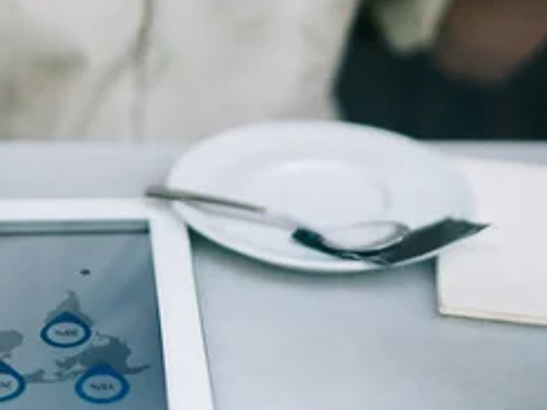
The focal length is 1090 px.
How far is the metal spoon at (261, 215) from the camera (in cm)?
56.1
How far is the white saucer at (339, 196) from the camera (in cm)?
60.2
